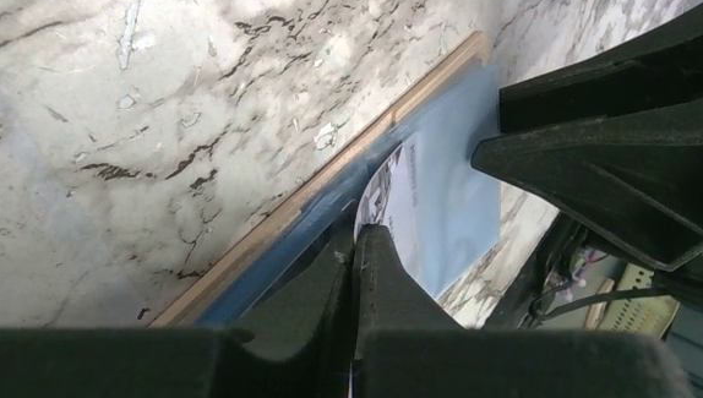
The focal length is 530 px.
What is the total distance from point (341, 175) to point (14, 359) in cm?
12.1

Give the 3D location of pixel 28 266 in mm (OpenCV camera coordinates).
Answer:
(-54, 11, 93)

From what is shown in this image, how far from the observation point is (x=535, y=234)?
1.175 feet

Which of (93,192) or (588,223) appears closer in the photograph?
(93,192)

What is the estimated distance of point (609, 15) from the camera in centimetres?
31.5

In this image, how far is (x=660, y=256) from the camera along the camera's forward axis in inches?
7.08

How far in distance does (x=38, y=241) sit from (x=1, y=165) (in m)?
0.015

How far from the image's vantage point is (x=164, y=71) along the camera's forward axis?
99 mm

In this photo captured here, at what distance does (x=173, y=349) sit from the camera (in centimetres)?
3.4

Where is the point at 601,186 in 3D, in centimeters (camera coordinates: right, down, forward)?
(8.7, -0.4, 17.8)

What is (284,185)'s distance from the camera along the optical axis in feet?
0.449

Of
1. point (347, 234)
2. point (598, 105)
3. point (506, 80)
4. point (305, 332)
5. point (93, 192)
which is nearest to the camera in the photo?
point (305, 332)

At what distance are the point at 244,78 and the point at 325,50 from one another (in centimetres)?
2.5

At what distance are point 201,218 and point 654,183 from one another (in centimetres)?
14.2

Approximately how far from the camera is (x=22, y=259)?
9.2 centimetres

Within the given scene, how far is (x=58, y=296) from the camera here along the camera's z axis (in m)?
0.100

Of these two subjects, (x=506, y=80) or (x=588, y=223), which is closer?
(x=588, y=223)

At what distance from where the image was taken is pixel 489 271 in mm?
305

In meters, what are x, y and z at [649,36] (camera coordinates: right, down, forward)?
(0.103, -0.056, 0.173)

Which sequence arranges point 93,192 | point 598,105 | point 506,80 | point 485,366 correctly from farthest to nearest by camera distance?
point 506,80, point 598,105, point 93,192, point 485,366

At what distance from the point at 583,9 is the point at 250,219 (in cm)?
23.0

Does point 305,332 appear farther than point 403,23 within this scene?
No

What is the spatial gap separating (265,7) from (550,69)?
196 millimetres
